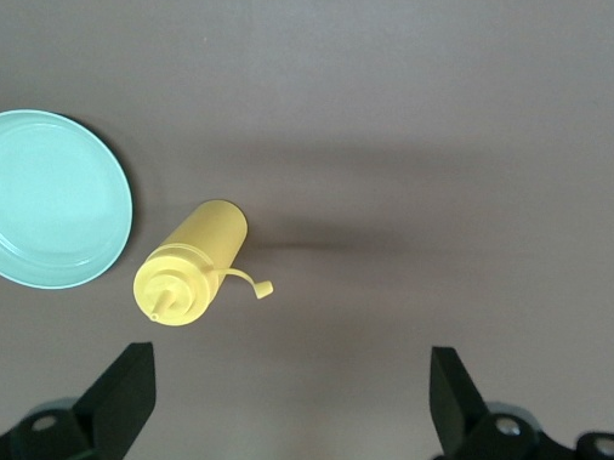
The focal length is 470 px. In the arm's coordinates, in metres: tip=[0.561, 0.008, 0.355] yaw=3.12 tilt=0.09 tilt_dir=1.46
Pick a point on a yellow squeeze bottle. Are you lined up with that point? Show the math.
Yellow squeeze bottle: pixel (177, 280)
Going straight down, the gripper lands at: (317, 171)
Gap right in the picture ≈ -0.104 m
Gap up in the picture ≈ -0.053 m
Picture right, in the arm's axes = (cos(yaw), sin(yaw)) = (cos(3.12), sin(3.12)) = (-1.000, 0.022)
Picture up, in the arm's axes = (-sin(yaw), cos(yaw)) = (-0.022, -1.000)
Move = gap right × picture right + gap up × picture up = -0.104 × (-1.000, 0.022) + (-0.053) × (-0.022, -1.000) = (0.105, 0.051) m
Target = tip + move = (0.561, 0.008) + (0.105, 0.051) = (0.666, 0.059) m
Distance to move = √(0.105² + 0.051²) = 0.117 m
Lined up (within 0.02 m)? 0.117 ≥ 0.02, so no
